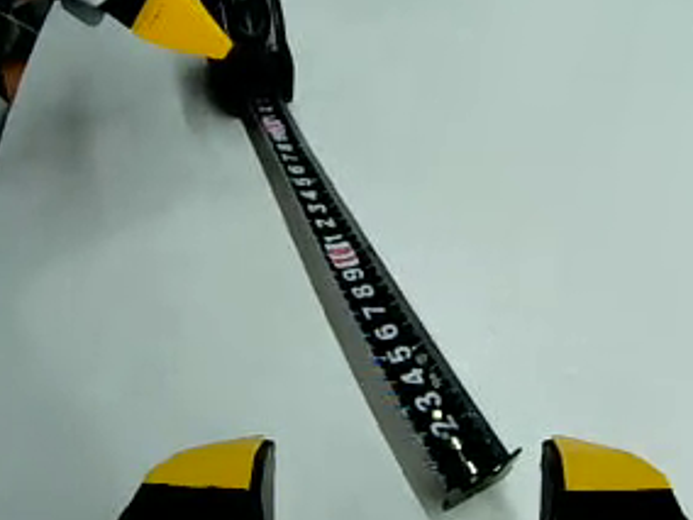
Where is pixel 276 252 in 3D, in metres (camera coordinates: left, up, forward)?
(0.030, 0.003, 0.225)

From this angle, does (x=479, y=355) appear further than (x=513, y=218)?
No

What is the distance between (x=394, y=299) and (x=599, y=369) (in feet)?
0.269

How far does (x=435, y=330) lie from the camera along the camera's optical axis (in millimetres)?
193

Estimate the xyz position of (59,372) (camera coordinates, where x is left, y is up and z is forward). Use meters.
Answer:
(0.122, -0.051, 0.193)

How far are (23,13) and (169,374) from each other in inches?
46.87

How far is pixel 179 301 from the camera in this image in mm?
212

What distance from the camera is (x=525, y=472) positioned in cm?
15.4

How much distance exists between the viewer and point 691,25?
336 millimetres

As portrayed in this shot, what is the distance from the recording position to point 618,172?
23.6 centimetres

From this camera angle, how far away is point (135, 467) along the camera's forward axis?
0.548ft

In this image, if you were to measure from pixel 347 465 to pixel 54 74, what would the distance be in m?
0.396

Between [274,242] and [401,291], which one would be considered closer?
[401,291]

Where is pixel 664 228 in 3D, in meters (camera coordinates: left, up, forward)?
(-0.149, 0.011, 0.210)

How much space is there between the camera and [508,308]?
195 millimetres

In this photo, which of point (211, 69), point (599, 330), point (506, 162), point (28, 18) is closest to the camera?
point (599, 330)

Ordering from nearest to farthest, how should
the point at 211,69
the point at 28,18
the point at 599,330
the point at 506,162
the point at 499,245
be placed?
1. the point at 599,330
2. the point at 499,245
3. the point at 506,162
4. the point at 211,69
5. the point at 28,18

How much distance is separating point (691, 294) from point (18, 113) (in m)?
0.457

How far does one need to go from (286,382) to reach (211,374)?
0.098 ft

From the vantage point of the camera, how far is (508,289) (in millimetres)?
201

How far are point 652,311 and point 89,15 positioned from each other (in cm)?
30.9

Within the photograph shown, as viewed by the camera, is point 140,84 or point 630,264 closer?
point 630,264

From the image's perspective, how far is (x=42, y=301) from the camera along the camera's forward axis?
217mm
